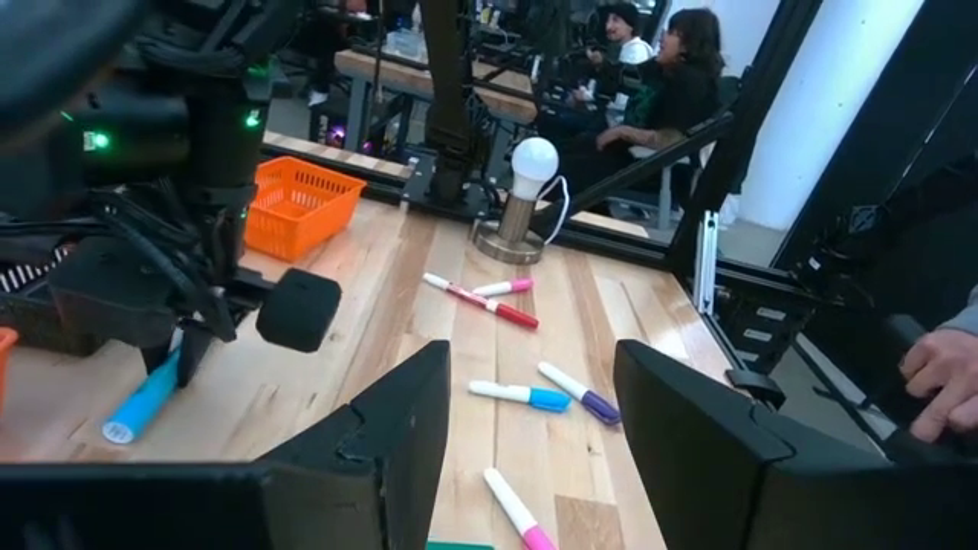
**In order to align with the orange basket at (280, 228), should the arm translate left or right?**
left

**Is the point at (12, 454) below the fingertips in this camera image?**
yes

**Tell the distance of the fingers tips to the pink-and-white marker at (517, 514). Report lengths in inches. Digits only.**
9.4

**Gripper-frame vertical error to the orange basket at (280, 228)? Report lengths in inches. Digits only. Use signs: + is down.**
2.5

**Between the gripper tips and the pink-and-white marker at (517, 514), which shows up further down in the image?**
the pink-and-white marker at (517, 514)

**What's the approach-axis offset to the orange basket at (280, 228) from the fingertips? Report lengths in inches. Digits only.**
14.8

